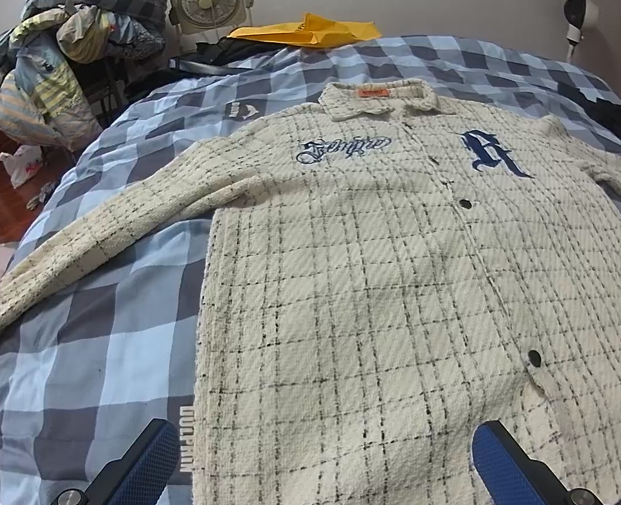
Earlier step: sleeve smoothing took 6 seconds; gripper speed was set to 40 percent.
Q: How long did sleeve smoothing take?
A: 6 seconds
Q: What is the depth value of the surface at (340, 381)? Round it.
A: 9 inches
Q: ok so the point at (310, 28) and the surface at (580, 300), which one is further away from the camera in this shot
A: the point at (310, 28)
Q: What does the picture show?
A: A cream button-up shirt with dark grid lines is laid out on a blue checked bed cover, with gripper fingers at the bottom edge.
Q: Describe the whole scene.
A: A cream shirt with blue embroidery and dark buttons lies spread on a bed with blue and grey checked bedding. Behind it are a bright yellow item and a fan, with a pile of fabric at the left. Two blue and black gripper fingers show at the bottom of the view.
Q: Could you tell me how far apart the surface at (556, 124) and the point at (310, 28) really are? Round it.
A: 25 inches
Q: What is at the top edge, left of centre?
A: A fan
